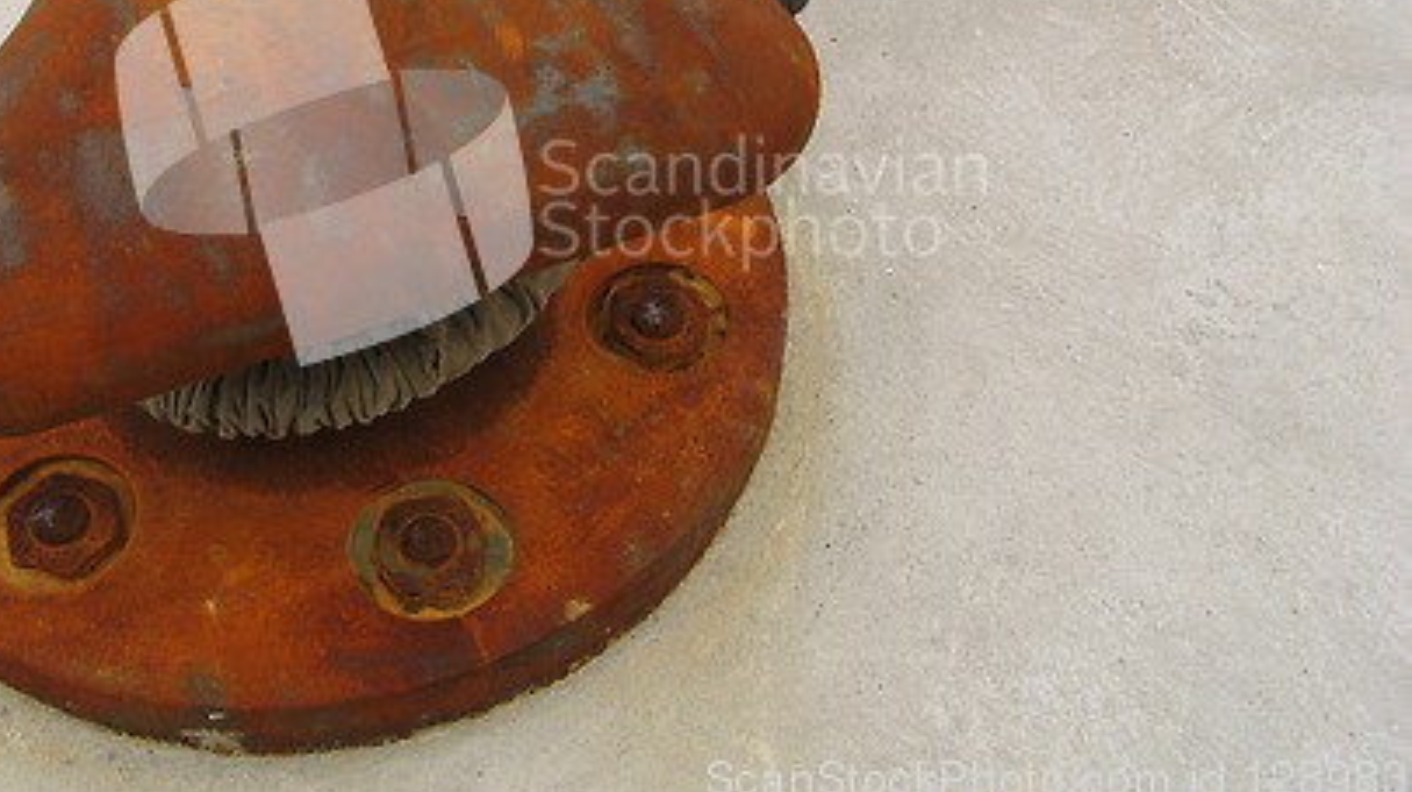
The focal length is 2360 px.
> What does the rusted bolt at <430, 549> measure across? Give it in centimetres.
7.5 centimetres
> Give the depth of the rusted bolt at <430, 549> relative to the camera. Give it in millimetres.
1054 millimetres
